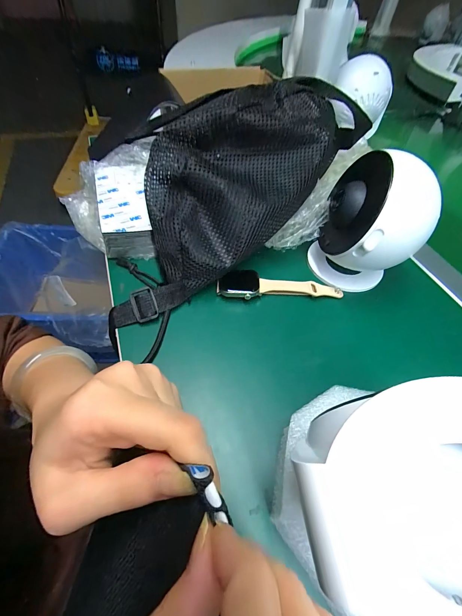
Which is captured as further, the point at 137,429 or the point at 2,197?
the point at 2,197

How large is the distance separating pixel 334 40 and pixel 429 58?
0.881m

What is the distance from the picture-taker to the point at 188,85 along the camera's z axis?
513 mm

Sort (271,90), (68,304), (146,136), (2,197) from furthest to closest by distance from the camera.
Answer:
(2,197)
(68,304)
(146,136)
(271,90)

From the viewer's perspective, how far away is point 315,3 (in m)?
0.404

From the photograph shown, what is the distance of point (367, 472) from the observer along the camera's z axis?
3.86 inches

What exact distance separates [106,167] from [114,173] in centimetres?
1.2

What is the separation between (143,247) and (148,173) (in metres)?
0.082

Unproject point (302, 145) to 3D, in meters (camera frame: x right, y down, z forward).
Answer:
(0.072, -0.162, 0.280)

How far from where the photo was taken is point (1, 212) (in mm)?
1477

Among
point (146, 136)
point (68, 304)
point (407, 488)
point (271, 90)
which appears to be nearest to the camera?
point (407, 488)

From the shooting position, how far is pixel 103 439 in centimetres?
10.4

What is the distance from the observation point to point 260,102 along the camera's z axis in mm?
264

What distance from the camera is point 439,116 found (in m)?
0.727

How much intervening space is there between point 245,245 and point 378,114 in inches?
18.12

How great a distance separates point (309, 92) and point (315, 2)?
24.3 cm

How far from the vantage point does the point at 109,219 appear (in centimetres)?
28.9

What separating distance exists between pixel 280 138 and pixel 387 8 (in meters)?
1.844

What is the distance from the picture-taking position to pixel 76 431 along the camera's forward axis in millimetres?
100

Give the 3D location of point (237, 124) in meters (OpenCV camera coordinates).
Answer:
(0.006, -0.168, 0.256)

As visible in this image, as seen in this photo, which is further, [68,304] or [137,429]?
[68,304]

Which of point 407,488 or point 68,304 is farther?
point 68,304

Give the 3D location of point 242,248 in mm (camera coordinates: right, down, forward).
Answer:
(11, -56, 262)
